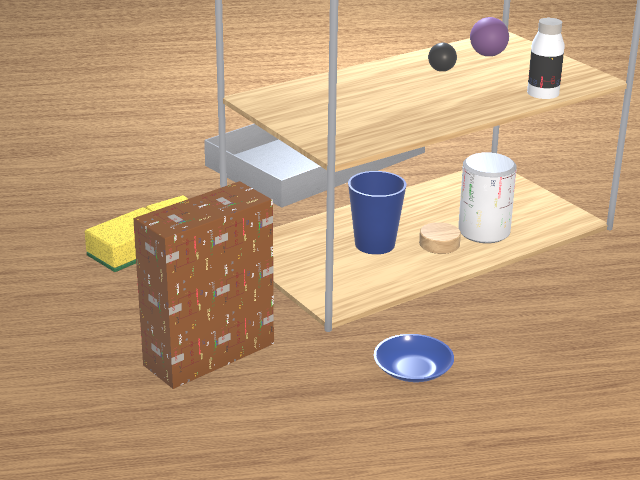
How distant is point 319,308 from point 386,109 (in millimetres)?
271

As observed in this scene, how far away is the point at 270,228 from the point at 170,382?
0.701 feet

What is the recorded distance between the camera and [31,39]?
2.500 meters

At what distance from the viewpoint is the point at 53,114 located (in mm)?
2172

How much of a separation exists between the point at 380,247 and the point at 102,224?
0.384m

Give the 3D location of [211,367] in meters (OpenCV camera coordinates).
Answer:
(-0.129, 0.151, 1.496)

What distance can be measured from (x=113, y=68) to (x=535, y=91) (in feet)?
3.211

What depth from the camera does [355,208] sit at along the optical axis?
1.712 meters

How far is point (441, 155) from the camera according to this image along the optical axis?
2.044 meters

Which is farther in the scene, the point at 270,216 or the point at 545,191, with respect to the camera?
the point at 545,191

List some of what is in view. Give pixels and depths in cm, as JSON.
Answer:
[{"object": "bottle", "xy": [546, 60], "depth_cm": 164.1}, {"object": "box", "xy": [205, 282], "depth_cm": 143.7}]

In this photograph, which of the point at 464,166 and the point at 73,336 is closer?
the point at 73,336

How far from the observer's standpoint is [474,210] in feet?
5.734

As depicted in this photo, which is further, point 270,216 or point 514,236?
point 514,236

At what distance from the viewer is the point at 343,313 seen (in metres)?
1.604

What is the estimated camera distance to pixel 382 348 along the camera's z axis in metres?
1.521

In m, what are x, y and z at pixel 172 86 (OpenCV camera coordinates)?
(-0.268, -0.279, 2.291)

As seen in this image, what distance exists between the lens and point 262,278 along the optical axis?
149.6cm
